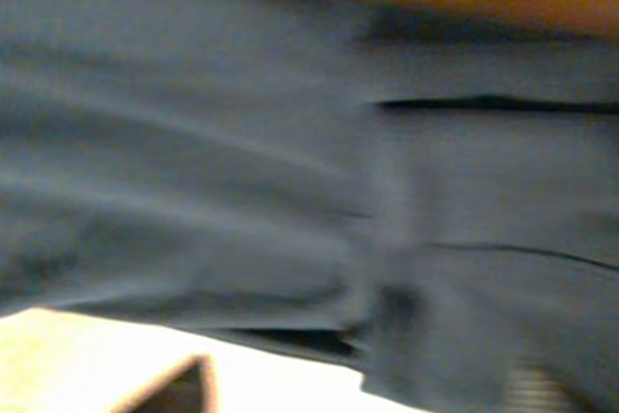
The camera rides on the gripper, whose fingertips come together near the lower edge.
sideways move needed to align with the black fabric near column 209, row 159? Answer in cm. 6.0 centimeters to the left, more or less.
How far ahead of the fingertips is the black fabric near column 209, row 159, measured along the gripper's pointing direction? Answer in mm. Still 102 millimeters.
